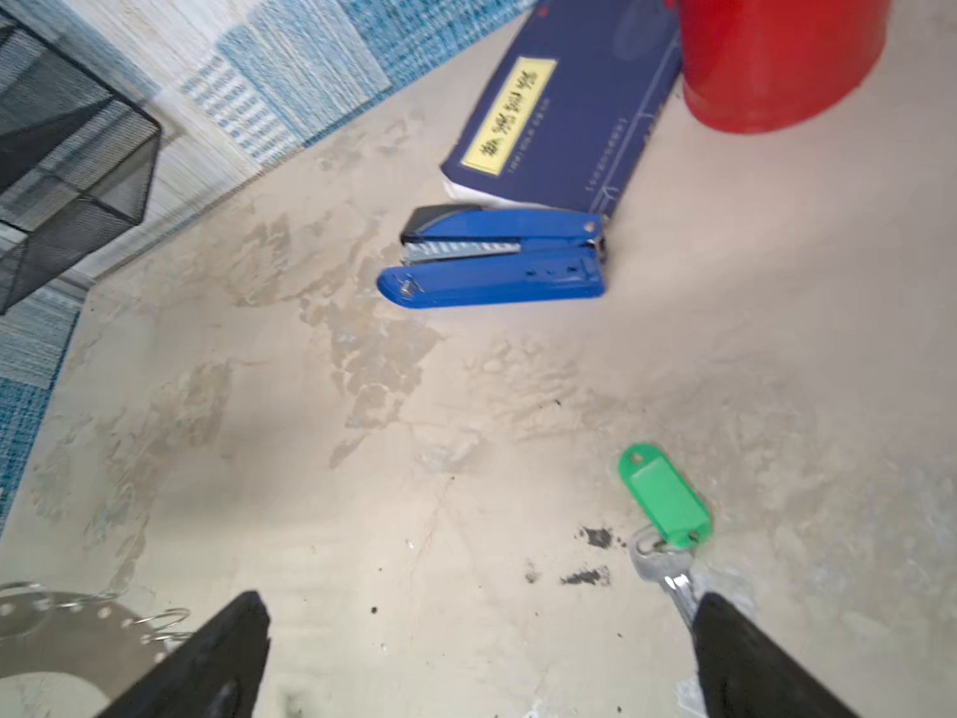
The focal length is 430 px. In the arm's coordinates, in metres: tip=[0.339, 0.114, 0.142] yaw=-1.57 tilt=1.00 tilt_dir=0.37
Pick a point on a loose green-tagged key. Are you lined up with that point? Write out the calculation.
Loose green-tagged key: at (665, 501)
Going straight down, the gripper lands at: (613, 611)
Offset right in the picture ≈ 0.031 m
Offset up in the picture ≈ 0.041 m
Picture right, in the arm's axes = (cos(yaw), sin(yaw)) = (cos(-1.57), sin(-1.57)) = (0.001, -1.000)
Picture up, in the arm's axes = (-sin(yaw), cos(yaw)) = (1.000, 0.001)
Move = offset right × picture right + offset up × picture up = 0.031 × (0.001, -1.000) + 0.041 × (1.000, 0.001) = (0.041, -0.031) m
Target = tip + move = (0.339, 0.114) + (0.041, -0.031) = (0.380, 0.083) m
Distance to move = √(0.041² + (-0.031)²) = 0.051 m
Lined up (within 0.02 m)? 0.051 ≥ 0.02, so no
